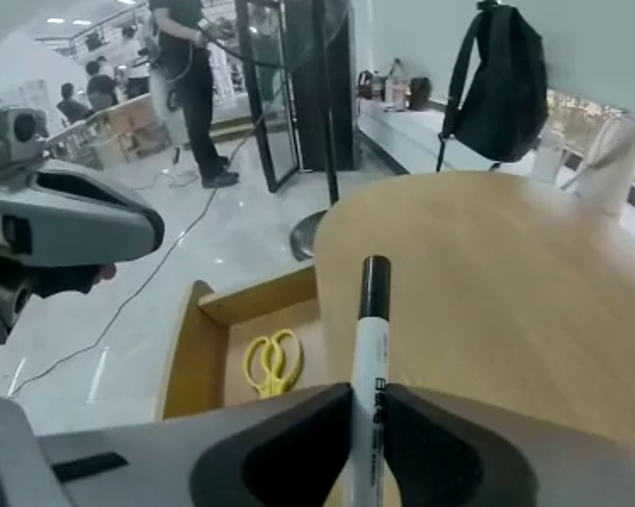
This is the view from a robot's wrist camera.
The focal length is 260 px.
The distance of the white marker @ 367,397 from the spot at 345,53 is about 170.5 cm.
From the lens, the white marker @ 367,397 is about 10.1 cm away.
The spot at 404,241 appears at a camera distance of 29.9 cm.
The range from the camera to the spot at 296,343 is 34.3 cm.
